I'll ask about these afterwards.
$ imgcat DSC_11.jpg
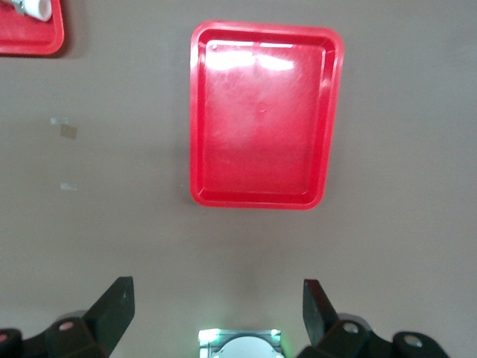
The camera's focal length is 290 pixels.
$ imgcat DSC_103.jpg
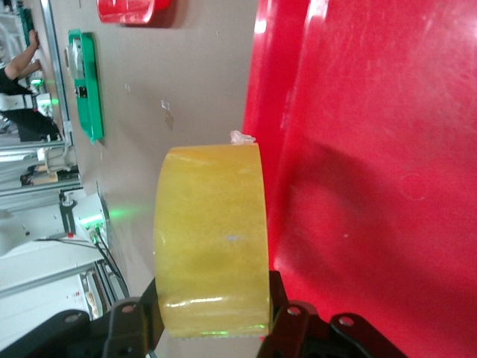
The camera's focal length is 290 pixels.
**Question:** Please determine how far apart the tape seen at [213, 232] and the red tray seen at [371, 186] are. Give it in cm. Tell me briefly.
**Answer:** Estimated: 12.0cm.

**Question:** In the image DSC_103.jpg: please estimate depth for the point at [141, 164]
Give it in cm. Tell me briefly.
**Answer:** About 61.6cm.

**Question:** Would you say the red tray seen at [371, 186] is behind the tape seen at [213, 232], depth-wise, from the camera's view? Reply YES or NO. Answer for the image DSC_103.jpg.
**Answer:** YES.

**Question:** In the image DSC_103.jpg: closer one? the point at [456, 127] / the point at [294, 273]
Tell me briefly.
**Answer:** That's the point at [456, 127].

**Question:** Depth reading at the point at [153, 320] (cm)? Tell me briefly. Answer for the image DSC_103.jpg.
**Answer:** Somewhere near 12.2cm.

